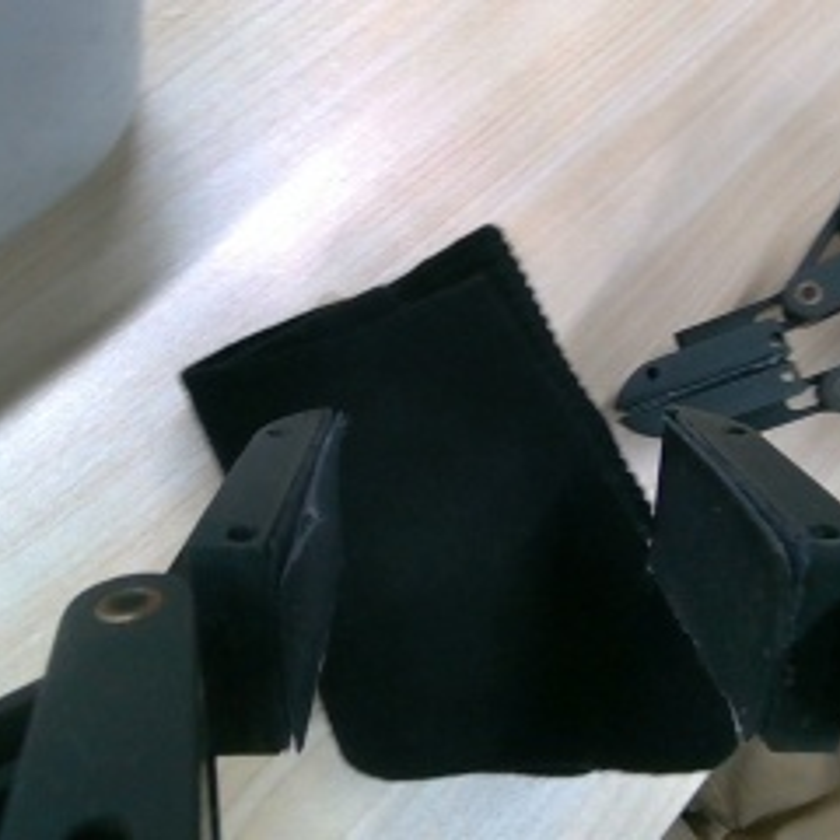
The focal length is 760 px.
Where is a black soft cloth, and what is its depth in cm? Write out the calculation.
Location: (512, 666)
Edges: (354, 300), (555, 770)
Size in pixels = √((555 − 354)² + (770 − 300)²) = 511 px
Real size ≈ 11.6 cm
Distance from the camera = focal length × real size / size in pixels = 760 × 11.6 / 511 = 17.3 cm
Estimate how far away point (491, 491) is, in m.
0.164
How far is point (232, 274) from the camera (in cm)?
16.7
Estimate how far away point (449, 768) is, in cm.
17.1
